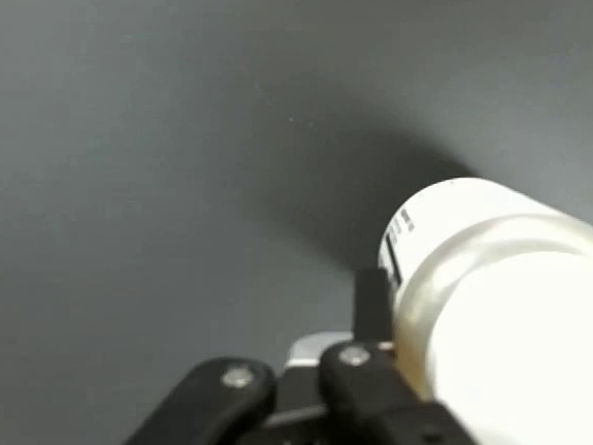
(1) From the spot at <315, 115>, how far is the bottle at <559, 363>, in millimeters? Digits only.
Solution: 132
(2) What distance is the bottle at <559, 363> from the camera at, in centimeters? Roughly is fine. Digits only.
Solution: 12
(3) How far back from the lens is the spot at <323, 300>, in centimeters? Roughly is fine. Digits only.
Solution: 25
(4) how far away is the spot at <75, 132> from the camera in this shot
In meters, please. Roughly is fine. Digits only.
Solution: 0.24
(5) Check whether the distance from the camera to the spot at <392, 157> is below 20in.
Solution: yes
